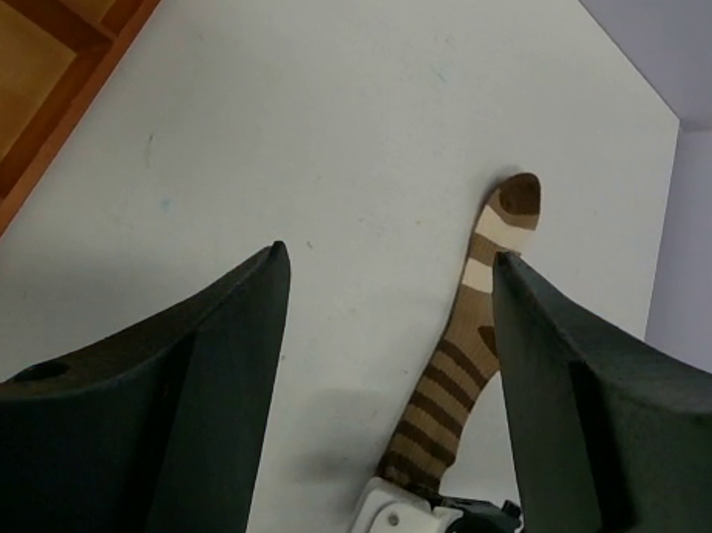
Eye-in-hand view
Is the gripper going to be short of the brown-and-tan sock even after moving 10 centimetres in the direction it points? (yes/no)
No.

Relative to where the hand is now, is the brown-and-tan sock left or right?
Right for the brown-and-tan sock.

